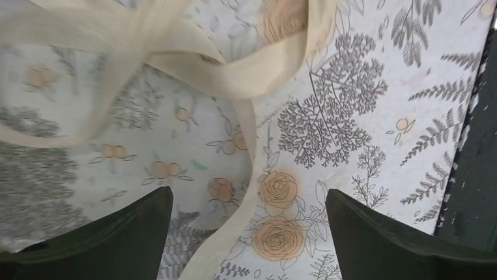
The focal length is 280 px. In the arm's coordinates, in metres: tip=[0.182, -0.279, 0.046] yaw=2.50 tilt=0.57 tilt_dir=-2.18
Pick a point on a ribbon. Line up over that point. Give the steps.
Ribbon: at (142, 35)
Spot straight below the gripper: (252, 167)
Gap right in the picture ≈ -0.065 m
Gap up in the picture ≈ 0.082 m
Picture right, in the arm's axes = (cos(yaw), sin(yaw)) = (cos(2.50), sin(2.50)) = (-0.801, 0.598)
Picture up, in the arm's axes = (-sin(yaw), cos(yaw)) = (-0.598, -0.801)
Move = gap right * picture right + gap up * picture up = -0.065 * (-0.801, 0.598) + 0.082 * (-0.598, -0.801) = (0.003, -0.105) m
Target = tip + move = (0.182, -0.279) + (0.003, -0.105) = (0.185, -0.384) m
Distance to move = sqrt(0.003^2 + (-0.105)^2) = 0.105 m
Lined up before moving (within 0.02 m)? 0.105 >= 0.02, so no
